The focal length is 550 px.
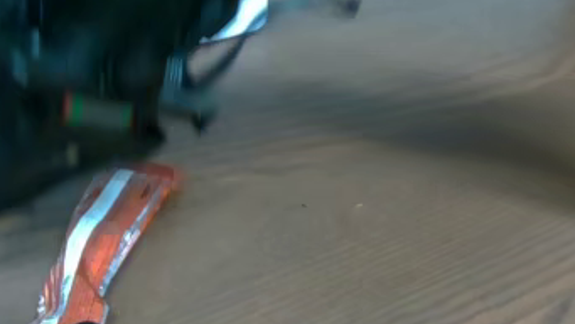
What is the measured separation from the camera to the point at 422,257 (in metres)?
0.34

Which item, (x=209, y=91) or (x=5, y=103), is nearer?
(x=5, y=103)

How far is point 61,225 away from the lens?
0.35m

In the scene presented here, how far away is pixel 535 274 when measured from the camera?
1.105 ft

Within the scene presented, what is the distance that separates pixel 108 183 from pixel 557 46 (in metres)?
0.49

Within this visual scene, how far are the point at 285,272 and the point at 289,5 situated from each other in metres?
0.37

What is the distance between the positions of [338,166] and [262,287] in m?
0.12

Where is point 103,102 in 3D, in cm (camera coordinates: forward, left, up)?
(20.6, 6.4, 2.1)

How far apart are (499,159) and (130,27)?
324mm

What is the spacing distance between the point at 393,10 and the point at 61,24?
0.49 metres

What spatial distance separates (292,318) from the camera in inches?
12.12

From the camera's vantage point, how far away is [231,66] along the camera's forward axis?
505 millimetres

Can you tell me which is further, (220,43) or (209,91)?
(220,43)

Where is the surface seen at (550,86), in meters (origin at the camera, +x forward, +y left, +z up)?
(0.520, -0.265, 0.076)

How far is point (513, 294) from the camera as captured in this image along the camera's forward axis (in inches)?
12.74

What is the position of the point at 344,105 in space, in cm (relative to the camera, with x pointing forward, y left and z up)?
(47.0, -5.0, 4.9)

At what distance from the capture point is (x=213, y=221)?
1.182 ft

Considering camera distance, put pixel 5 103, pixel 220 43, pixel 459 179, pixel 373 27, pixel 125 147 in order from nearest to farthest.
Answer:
pixel 5 103, pixel 125 147, pixel 459 179, pixel 220 43, pixel 373 27

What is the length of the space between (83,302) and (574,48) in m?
0.56

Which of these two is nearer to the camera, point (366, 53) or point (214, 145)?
point (214, 145)

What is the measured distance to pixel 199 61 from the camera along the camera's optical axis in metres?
0.51

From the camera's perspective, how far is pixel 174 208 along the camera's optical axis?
0.37 m

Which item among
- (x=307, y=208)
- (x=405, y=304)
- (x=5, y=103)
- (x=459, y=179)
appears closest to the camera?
(x=5, y=103)
